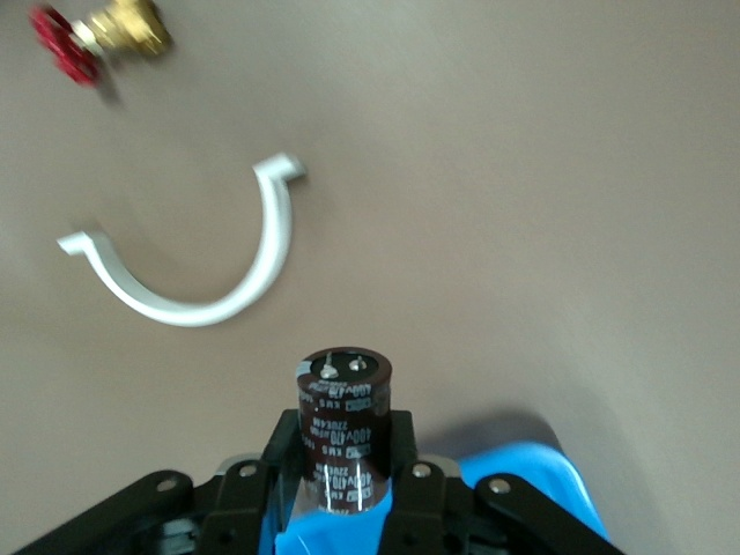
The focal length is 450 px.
Question: narrower than 1 centimeter, the dark capacitor? (Y/N)
Answer: N.

Question: Before I go further, how long is the dark capacitor?
Answer: I'd say 5.3 centimeters.

Question: For the log: distance between the white curved clip located at (193, 313) and the dark capacitor located at (345, 427)?
Answer: Just about 24.1 centimeters.

